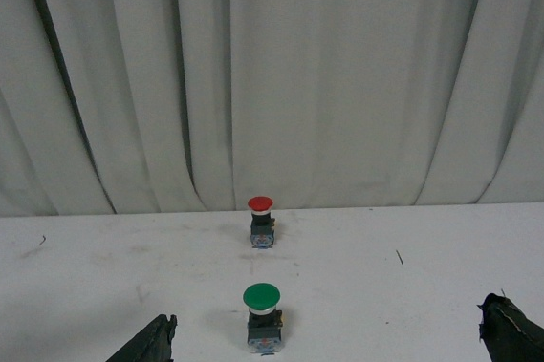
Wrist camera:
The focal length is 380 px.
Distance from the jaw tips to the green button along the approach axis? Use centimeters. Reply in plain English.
About 22.5 centimeters along the axis.
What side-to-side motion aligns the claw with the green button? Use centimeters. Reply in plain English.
I'd say 3.1 centimeters to the left.
